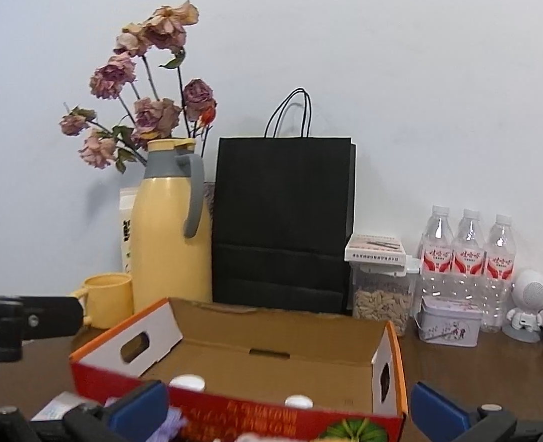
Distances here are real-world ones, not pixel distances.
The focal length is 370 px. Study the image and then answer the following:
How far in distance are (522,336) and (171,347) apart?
63.8cm

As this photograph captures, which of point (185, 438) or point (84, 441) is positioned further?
point (185, 438)

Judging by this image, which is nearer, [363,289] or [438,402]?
[438,402]

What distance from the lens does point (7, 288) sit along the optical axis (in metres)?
1.116

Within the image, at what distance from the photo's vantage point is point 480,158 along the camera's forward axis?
0.641 metres

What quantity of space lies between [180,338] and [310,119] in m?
0.487

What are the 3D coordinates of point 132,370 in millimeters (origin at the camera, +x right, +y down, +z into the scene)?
(-176, 177, 414)

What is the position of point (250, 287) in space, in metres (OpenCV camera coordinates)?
(-0.040, 0.123, 0.686)

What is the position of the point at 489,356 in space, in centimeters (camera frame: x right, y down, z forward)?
(36.0, 20.8, 50.7)

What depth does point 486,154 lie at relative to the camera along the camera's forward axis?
2.089 ft

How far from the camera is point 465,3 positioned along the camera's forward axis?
0.611 metres

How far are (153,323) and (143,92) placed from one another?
61.4 centimetres

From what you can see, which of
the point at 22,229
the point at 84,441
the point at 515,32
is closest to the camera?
the point at 84,441

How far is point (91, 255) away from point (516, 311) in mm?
1046

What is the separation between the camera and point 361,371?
1.513 feet

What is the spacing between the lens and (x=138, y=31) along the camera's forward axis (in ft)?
1.973

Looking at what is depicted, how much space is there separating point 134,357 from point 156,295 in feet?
0.519

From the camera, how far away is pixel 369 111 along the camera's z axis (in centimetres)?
70.3

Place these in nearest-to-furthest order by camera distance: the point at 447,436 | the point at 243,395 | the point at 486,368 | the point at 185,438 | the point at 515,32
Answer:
the point at 447,436 → the point at 185,438 → the point at 243,395 → the point at 486,368 → the point at 515,32

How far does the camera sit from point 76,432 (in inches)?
2.64

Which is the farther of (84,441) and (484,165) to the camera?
(484,165)

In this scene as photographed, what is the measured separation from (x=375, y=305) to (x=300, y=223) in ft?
0.630

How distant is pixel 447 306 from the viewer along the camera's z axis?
1.872ft
